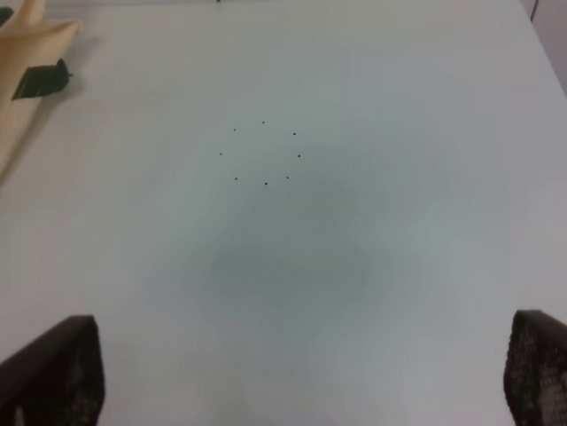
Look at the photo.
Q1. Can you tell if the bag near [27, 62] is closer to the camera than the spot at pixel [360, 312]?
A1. No.

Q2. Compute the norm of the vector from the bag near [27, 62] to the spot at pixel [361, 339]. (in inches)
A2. That's roughly 16.8 in.

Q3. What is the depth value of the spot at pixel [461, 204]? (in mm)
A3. I'd estimate 475 mm.

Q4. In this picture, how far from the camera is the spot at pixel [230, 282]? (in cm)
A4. 42.6 cm.

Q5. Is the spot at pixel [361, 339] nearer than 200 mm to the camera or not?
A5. No.

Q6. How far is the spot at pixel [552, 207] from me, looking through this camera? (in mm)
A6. About 471 mm.

